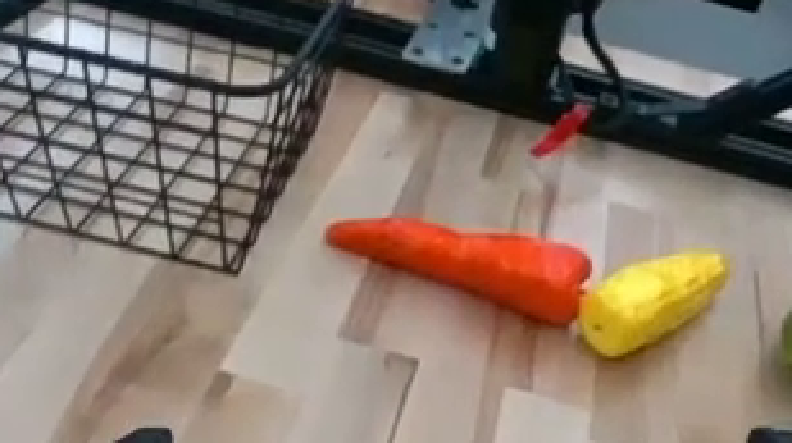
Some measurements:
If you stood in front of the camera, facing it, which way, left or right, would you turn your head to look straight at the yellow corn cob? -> Left
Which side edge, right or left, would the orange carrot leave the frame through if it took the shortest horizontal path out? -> Right
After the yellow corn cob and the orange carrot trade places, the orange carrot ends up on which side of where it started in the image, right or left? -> Right
